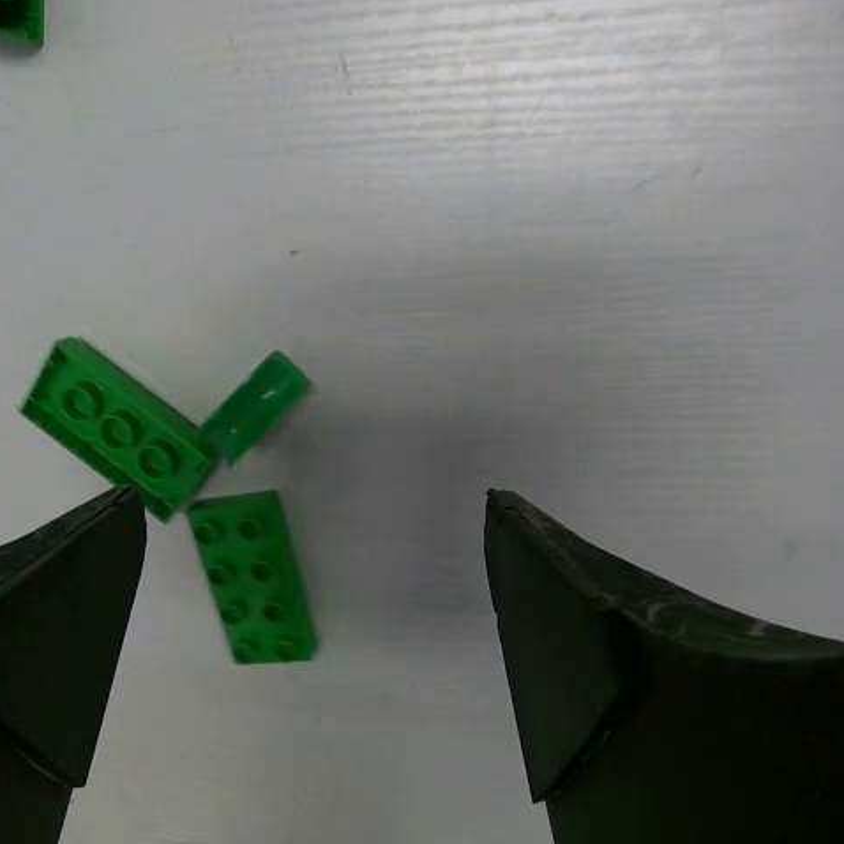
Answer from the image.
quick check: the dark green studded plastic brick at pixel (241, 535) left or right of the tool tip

left

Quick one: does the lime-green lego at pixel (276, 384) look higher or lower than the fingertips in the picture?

higher

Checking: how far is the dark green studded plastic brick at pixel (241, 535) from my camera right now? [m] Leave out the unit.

0.234

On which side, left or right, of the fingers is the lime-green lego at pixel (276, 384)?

left

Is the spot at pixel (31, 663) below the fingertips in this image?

yes

